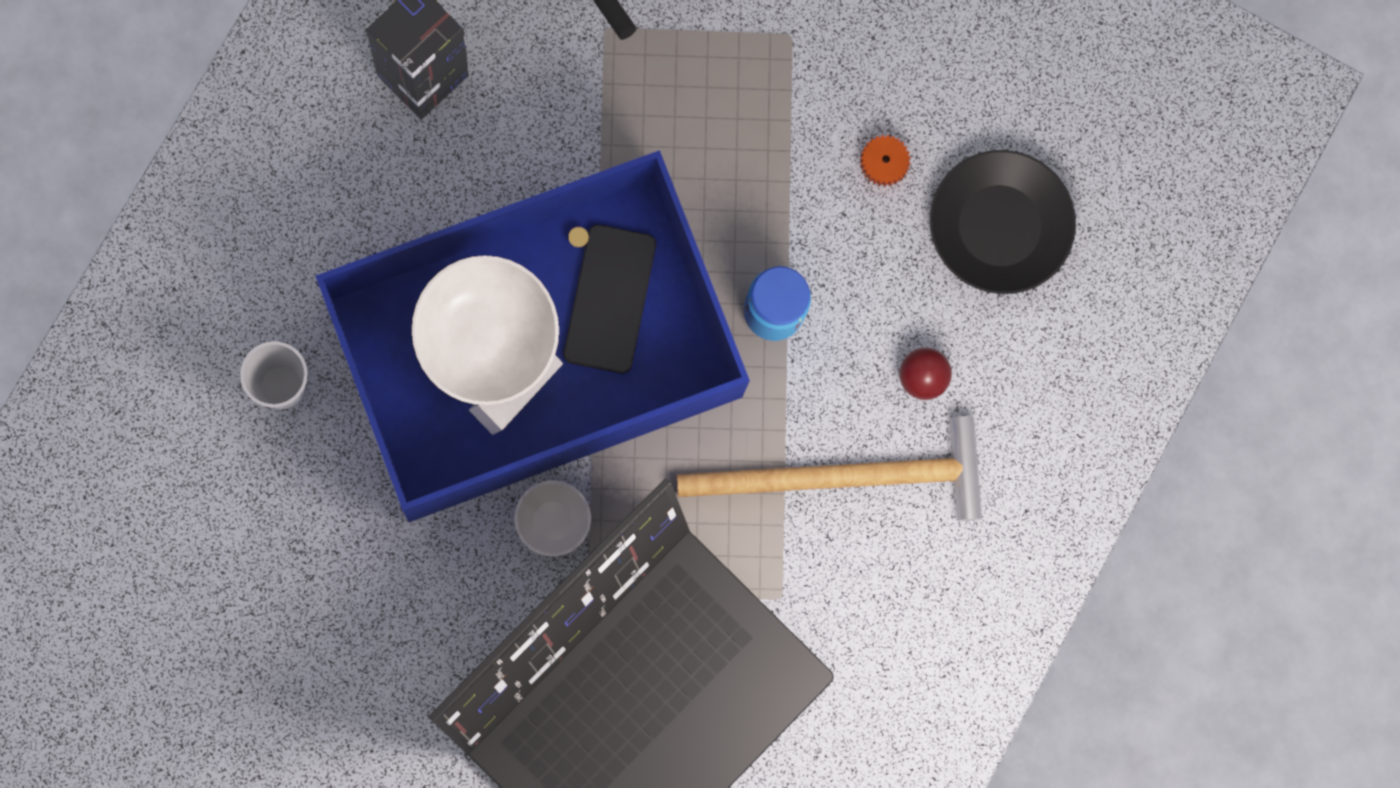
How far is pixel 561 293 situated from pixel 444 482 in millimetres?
239

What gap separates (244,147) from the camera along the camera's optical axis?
3.043 metres

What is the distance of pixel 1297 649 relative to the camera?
3.908m

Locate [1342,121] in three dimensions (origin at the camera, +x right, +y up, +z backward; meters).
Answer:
(0.916, 0.389, -4.024)

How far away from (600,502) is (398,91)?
491mm

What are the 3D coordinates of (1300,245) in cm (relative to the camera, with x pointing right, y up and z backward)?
(85.0, 21.0, -399.4)

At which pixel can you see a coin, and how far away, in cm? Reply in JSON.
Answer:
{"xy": [578, 237], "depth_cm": 303.3}

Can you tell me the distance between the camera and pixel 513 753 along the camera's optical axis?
9.673 feet

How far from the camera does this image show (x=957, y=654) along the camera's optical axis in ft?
9.845

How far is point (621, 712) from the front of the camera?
9.709ft

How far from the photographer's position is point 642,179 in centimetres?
302.0

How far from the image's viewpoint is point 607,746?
9.693 feet

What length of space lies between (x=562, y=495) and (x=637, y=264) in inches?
10.32

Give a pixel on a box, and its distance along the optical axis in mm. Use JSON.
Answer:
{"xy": [418, 52], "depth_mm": 2874}

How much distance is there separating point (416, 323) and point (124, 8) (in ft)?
4.222

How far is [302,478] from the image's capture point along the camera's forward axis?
299.3 cm
